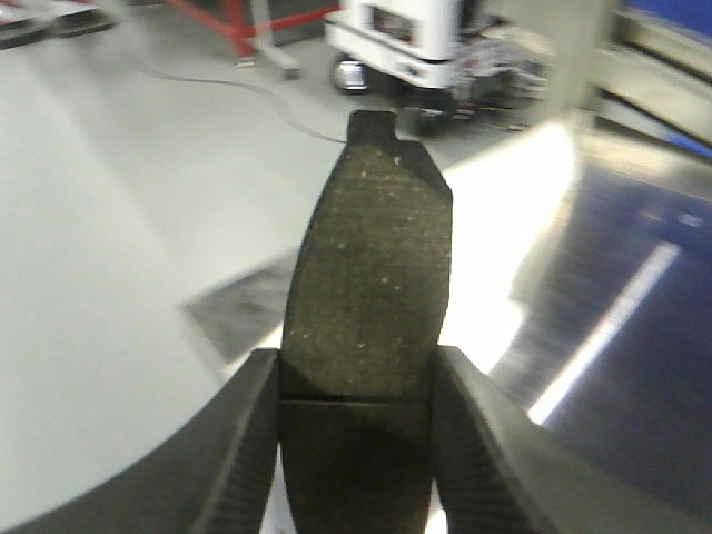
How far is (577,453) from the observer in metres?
0.310

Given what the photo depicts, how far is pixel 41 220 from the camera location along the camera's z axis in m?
1.909

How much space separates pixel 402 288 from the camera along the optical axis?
0.118 metres

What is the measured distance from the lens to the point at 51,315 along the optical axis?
155.2cm

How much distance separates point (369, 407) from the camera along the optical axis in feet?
0.395

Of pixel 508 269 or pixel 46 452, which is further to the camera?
pixel 46 452

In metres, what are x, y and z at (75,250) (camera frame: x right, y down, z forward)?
(-0.899, 0.006, 1.777)

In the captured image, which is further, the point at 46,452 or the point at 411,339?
the point at 46,452

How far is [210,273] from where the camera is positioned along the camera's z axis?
1683 millimetres

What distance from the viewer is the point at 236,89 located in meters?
2.704

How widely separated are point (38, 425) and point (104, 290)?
0.451 meters

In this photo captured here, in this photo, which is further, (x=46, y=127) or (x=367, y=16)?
(x=46, y=127)

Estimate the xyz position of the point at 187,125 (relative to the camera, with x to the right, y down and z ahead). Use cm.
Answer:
(-74.2, -55.0, 244.3)

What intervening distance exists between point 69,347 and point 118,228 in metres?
0.531

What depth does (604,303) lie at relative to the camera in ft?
1.252

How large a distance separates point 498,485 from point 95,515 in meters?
0.050

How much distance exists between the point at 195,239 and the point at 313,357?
5.821 ft
